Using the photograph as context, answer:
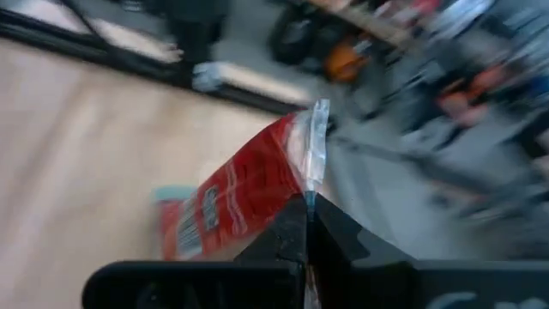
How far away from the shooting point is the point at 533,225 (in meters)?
2.32

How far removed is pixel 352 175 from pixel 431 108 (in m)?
1.62

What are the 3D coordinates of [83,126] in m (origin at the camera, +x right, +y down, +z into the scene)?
(-0.340, -0.053, 0.486)

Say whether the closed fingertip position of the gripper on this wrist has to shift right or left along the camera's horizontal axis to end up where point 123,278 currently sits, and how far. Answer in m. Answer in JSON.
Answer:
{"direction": "left", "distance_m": 0.030}

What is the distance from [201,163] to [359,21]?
3.03 metres

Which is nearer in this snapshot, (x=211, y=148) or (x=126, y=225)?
(x=126, y=225)

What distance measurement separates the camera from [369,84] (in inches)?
147.92

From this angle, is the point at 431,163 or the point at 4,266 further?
the point at 431,163

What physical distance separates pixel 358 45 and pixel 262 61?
113.6 centimetres

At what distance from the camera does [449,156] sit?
3232 mm

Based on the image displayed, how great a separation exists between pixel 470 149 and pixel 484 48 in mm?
1193

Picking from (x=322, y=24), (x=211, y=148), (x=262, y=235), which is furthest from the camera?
(x=322, y=24)

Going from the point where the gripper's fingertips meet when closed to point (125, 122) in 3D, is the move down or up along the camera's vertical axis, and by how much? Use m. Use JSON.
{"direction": "up", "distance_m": 0.085}

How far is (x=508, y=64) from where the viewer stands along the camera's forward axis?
2.89 meters

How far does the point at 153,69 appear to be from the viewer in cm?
63.3

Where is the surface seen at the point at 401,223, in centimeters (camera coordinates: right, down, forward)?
(101.9, 54.0, 223.4)

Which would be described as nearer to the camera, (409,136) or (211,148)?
(211,148)

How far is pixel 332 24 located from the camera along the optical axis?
9.648 feet

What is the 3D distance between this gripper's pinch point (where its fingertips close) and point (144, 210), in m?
0.40

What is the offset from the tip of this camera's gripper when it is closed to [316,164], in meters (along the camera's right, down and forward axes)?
(0.006, -0.015, 0.005)

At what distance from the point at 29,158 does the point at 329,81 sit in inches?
126.01

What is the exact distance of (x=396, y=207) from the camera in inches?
92.07

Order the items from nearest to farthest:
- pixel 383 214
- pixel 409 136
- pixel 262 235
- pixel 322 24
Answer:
1. pixel 262 235
2. pixel 383 214
3. pixel 322 24
4. pixel 409 136

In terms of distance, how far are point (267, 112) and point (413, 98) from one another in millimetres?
3216

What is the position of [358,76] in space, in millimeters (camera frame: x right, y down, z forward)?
(988, -958, 3327)

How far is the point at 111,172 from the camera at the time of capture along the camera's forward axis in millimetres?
455

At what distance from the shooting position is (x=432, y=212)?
2478 mm
